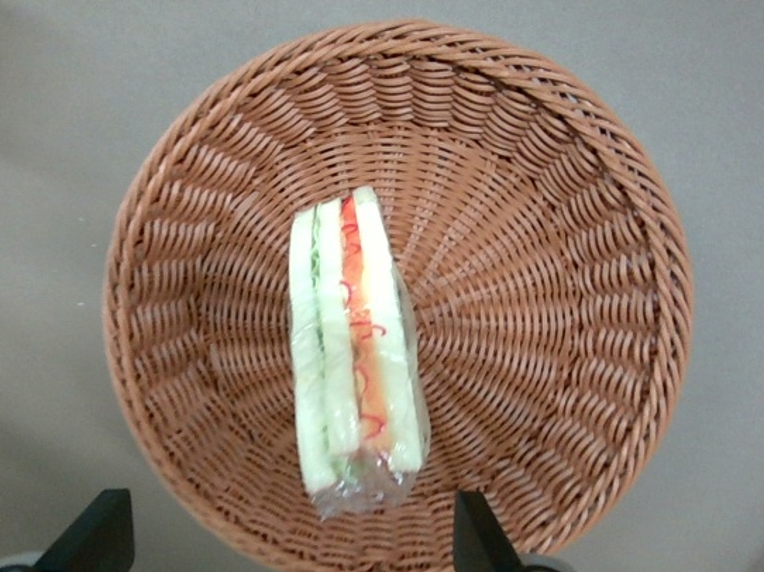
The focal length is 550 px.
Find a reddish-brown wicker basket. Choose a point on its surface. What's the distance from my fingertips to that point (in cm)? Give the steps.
Where the fingertips would meet: at (297, 499), depth ≈ 16.3 cm
Reddish-brown wicker basket: at (533, 221), depth ≈ 29.2 cm
Forward = object depth − fingertip depth = 29.2 − 16.3 = 12.9 cm
Right of the fingertips ≈ 11.7 cm
Down from the fingertips ≈ -10.7 cm
Total distance = √(forward² + right² + down²) = √(12.9² + 11.7² + (-10.7)²) = 20.4 cm
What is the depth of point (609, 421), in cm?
28.0
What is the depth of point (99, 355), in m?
0.349
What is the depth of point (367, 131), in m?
0.294
